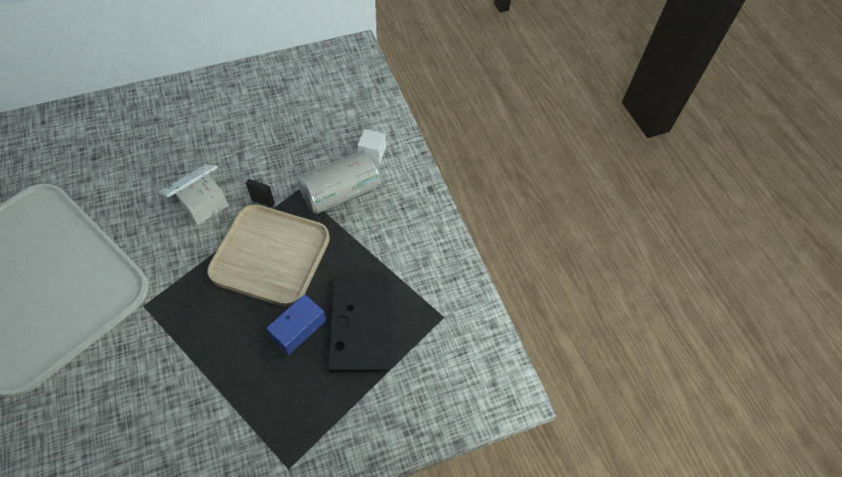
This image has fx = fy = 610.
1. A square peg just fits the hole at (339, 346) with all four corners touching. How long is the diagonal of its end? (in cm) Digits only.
1.4
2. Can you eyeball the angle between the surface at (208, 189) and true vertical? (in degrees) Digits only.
90
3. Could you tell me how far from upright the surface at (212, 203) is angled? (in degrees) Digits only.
1
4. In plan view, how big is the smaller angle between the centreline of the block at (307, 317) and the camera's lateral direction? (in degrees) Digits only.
48
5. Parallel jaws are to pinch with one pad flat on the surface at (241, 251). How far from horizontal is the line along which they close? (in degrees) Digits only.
90
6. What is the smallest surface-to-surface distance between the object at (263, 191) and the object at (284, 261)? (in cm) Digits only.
0.8
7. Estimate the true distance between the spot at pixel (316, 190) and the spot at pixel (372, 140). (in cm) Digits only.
15.0
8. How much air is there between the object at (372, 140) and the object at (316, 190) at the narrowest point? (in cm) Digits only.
1.4
